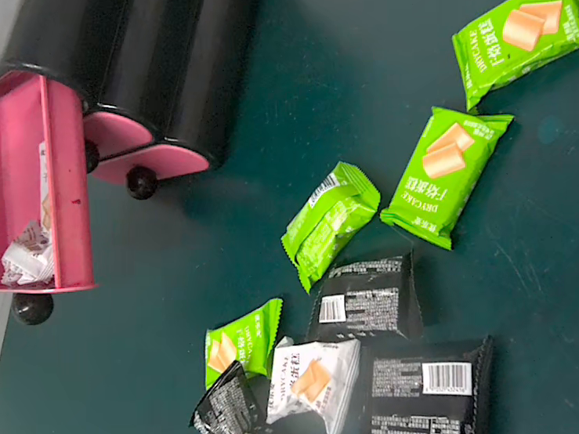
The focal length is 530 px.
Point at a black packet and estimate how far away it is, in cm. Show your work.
Location: (430, 381)
Edges: (368, 388), (489, 396)
Size in the image = sqrt((489 - 368)^2 + (396 - 388)^2) = 121 px
Actual size ≈ 6.9 cm
Distance from the camera = focal length * actual size / size in the image = 530 * 6.9 / 121 = 30.2 cm
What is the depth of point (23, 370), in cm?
65.4
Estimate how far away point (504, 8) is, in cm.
31.3
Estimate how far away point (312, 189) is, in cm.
39.7
